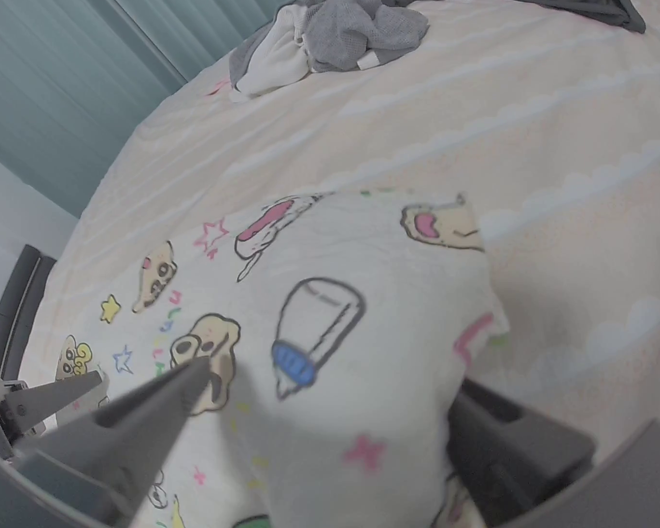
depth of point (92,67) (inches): 29
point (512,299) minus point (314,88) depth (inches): -6
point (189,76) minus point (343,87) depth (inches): 30
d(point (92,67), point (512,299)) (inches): 75
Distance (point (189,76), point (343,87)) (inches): 55
